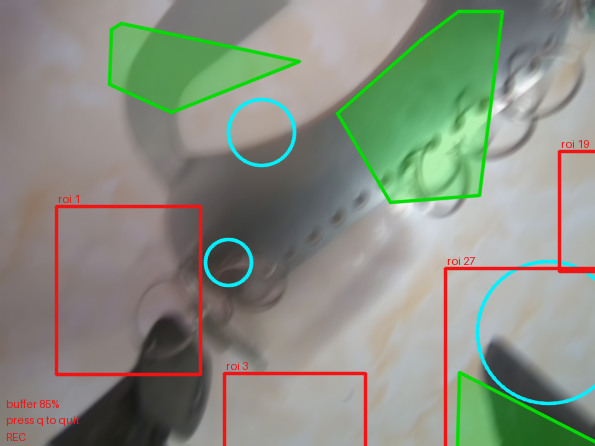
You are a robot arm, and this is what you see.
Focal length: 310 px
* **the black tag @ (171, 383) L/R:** left
